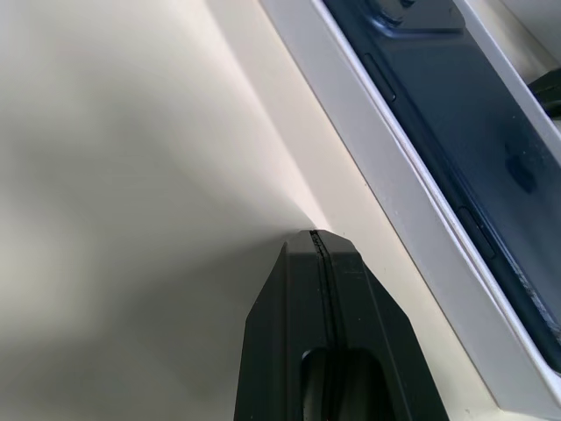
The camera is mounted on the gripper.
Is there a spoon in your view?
No, there is no spoon in view.
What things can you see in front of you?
A dark blue phone, a white open box or tray, a pale surface and black gripper fingers.
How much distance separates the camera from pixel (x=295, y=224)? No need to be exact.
10 centimetres
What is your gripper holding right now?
Nothing.
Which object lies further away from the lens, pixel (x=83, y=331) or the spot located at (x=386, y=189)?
the spot located at (x=386, y=189)
